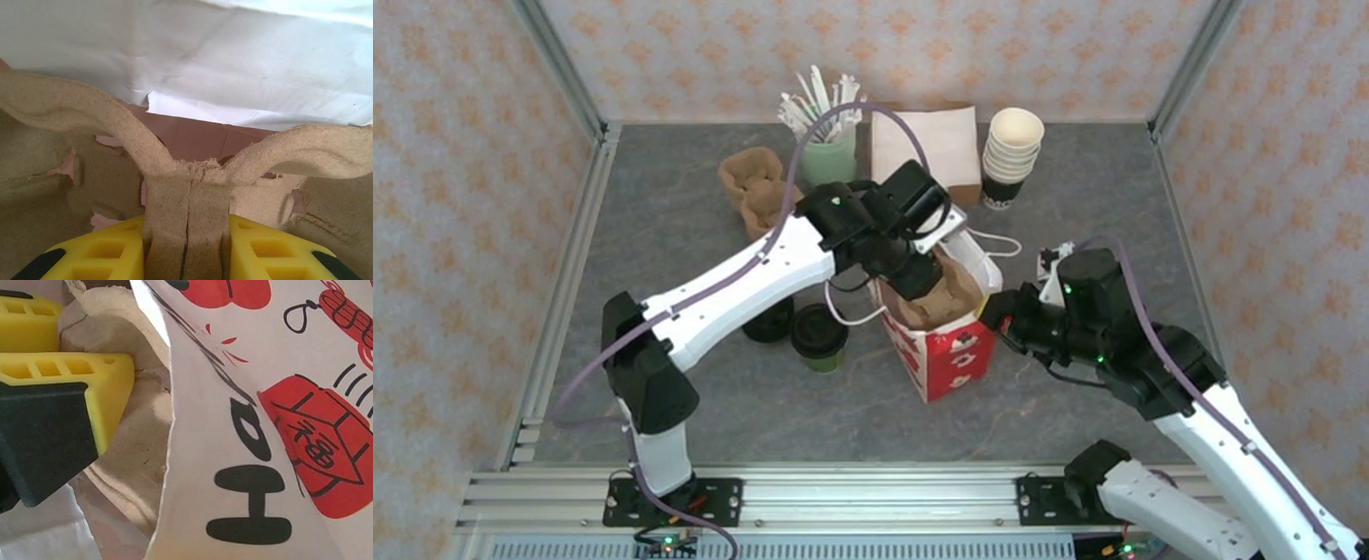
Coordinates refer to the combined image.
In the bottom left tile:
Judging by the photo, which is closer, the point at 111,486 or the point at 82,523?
the point at 111,486

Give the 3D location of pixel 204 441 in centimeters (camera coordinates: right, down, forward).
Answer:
(0.4, 0.5, 8.6)

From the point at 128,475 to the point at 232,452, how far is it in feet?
0.323

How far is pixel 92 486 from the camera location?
208 mm

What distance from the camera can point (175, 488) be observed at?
7.8 cm

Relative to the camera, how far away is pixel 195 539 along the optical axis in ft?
0.253

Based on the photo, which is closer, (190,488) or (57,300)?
(190,488)

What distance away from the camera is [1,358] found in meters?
0.132

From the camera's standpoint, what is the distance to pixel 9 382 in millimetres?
123

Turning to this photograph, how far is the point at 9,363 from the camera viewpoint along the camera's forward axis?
5.18 inches

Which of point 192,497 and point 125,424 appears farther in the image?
point 125,424

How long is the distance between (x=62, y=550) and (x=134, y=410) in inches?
3.42

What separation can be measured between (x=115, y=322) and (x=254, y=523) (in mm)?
93

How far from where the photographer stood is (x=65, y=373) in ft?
0.451

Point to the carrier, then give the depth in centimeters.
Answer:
[129, 463], 18.1 centimeters

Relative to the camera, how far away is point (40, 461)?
0.460ft

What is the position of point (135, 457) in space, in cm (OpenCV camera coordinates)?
(-2.4, 1.7, 18.0)

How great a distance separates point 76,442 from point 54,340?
53 millimetres
